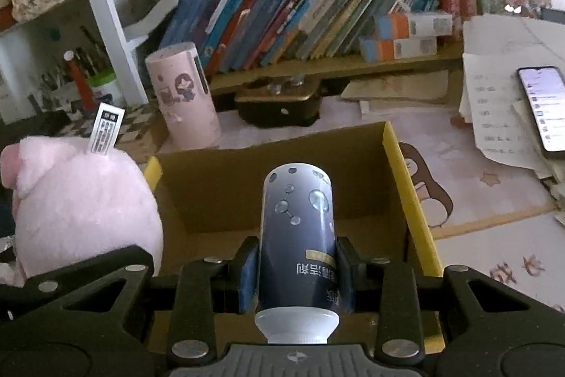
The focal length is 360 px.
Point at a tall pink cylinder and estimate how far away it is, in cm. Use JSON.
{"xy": [178, 80], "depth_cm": 50.1}
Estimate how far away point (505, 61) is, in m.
0.466
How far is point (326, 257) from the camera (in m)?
0.124
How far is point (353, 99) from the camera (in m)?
0.611
